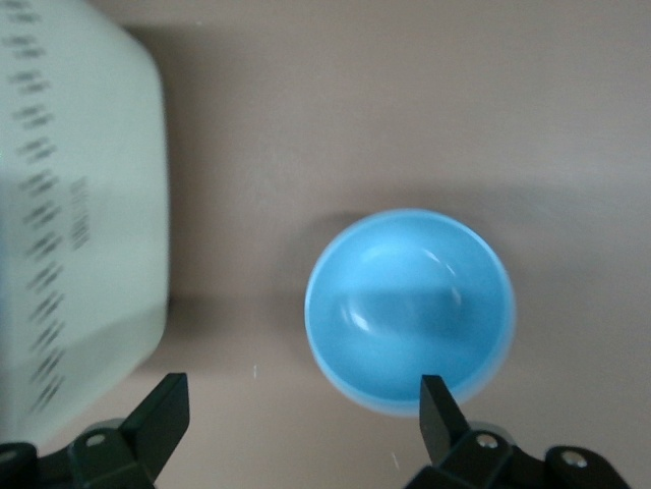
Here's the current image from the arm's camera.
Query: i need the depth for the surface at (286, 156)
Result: It's roughly 11.6 inches from the lens.
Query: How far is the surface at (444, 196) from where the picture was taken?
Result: Around 11.7 inches.
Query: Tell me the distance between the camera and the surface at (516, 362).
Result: Roughly 12.3 inches.
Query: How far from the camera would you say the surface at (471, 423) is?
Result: 12.3 inches or so.
